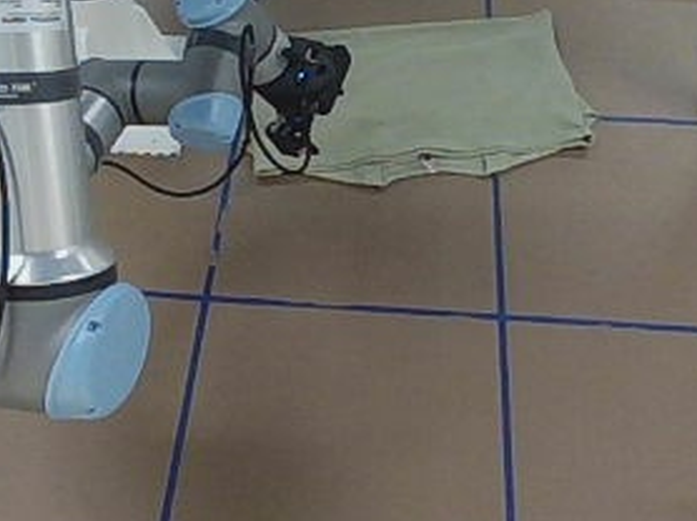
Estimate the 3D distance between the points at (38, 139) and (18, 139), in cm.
1.4
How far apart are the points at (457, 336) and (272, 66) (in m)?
0.42
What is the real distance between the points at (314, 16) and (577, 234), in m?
0.63
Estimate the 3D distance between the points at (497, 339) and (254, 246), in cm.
36.2
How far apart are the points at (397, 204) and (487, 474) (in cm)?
44.4
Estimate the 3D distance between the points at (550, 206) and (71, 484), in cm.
77.0
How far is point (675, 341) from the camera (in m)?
1.22
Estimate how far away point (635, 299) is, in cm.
125.6
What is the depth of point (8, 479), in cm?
109.6
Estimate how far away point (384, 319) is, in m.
1.23
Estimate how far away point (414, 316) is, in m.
1.23
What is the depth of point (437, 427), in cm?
114.2
